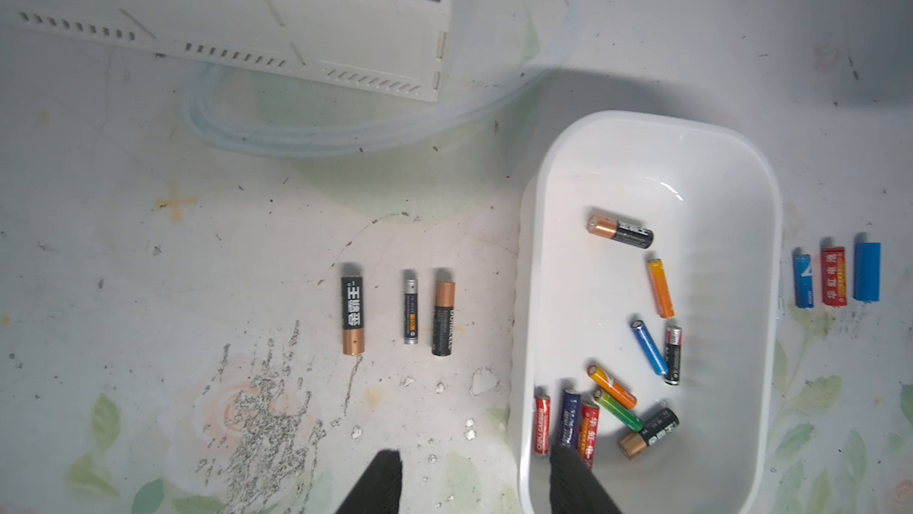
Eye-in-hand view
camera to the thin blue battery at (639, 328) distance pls roughly 10.3 inches
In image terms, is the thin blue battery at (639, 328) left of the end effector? no
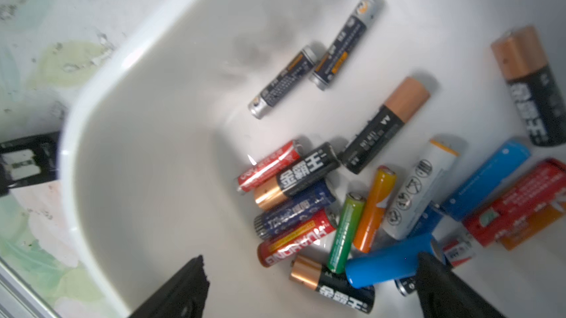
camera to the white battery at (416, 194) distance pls roughly 4.6 inches
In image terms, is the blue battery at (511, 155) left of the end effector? no
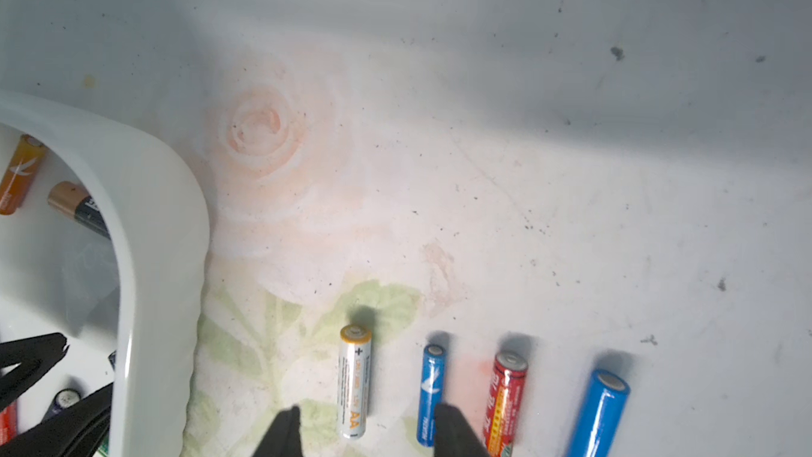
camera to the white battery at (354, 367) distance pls roughly 7.1 inches
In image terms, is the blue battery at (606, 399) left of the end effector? no
